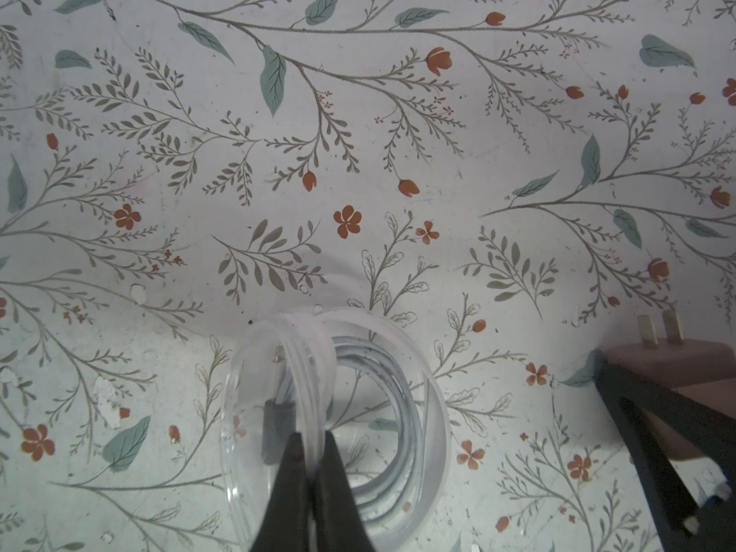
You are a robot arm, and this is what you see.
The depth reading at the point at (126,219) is 154 millimetres.
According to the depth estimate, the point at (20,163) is 147 millimetres from the camera.
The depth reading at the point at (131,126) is 158 millimetres.
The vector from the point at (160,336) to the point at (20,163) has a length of 127 millimetres.
